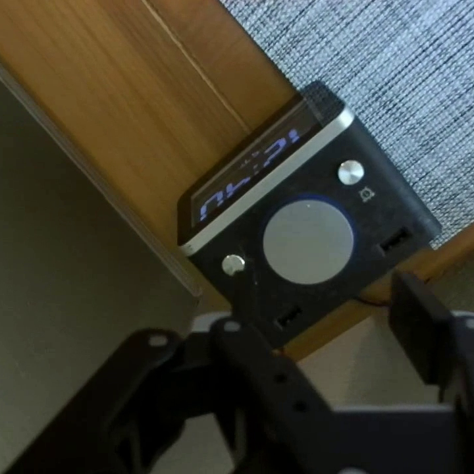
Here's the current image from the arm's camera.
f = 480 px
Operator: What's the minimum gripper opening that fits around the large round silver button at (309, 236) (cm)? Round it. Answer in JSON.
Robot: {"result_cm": 4}
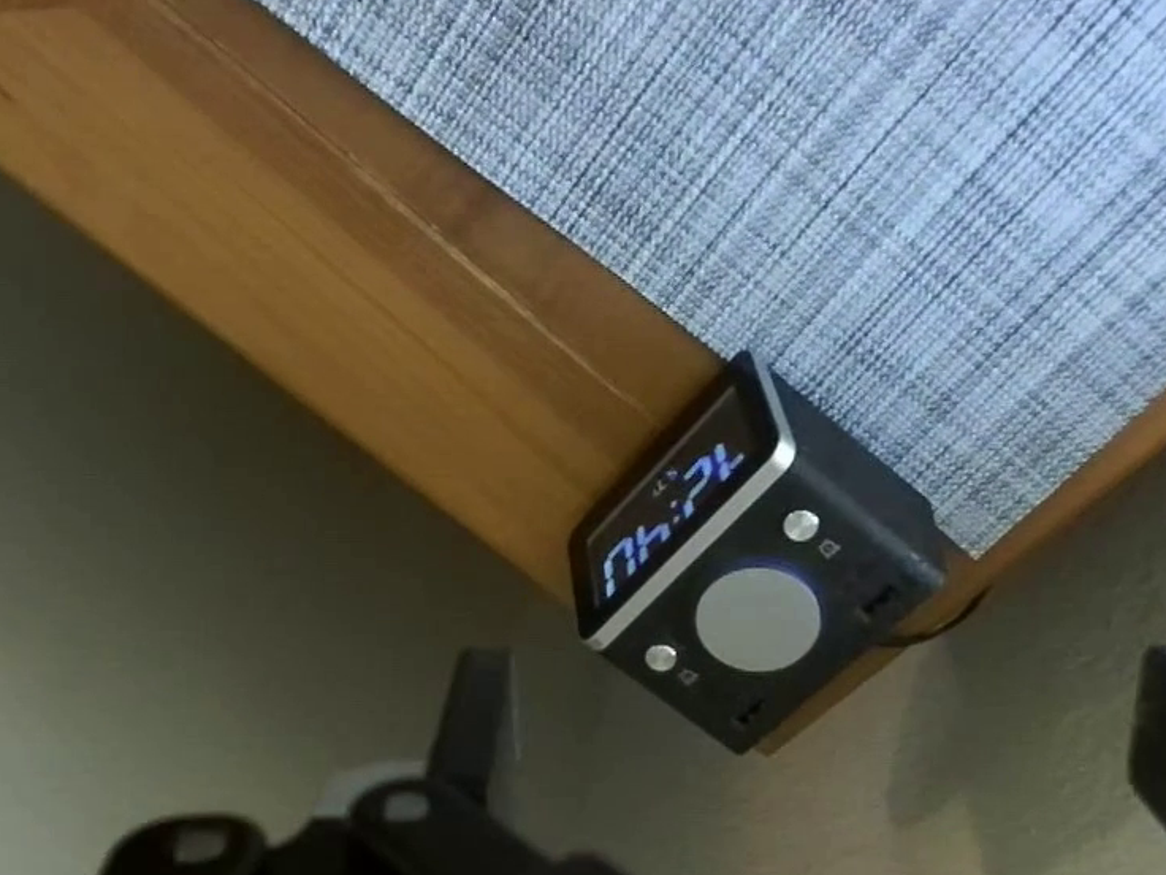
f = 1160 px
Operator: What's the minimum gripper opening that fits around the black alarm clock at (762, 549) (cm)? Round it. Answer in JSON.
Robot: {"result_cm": 11}
